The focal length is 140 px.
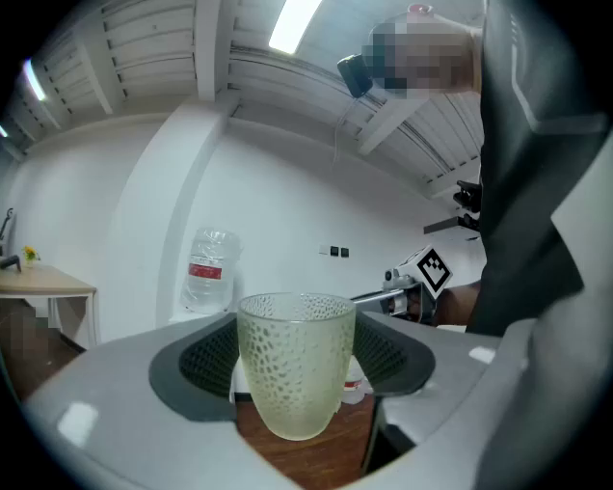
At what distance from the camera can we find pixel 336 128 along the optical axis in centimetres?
190.3

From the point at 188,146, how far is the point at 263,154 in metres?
0.759

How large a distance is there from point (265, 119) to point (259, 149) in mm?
598

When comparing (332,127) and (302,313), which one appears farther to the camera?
(332,127)

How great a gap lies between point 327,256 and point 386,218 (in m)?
1.225

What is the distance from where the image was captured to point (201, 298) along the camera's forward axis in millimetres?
609

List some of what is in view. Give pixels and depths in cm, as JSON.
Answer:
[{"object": "cup", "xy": [295, 363], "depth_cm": 7.5}]

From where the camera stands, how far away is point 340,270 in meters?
1.458

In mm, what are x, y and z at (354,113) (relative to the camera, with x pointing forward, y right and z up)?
(1621, 693, 1925)

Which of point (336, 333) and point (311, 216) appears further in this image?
point (311, 216)

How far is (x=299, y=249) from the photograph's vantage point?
132.8cm

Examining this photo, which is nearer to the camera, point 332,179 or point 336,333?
point 336,333

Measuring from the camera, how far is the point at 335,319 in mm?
84

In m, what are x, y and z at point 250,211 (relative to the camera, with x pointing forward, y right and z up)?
(1.208, -0.494, 0.291)

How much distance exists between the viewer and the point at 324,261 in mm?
1406

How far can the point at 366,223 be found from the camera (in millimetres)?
1757

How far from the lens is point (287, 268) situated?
1.249 m

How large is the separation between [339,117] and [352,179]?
40.66 inches
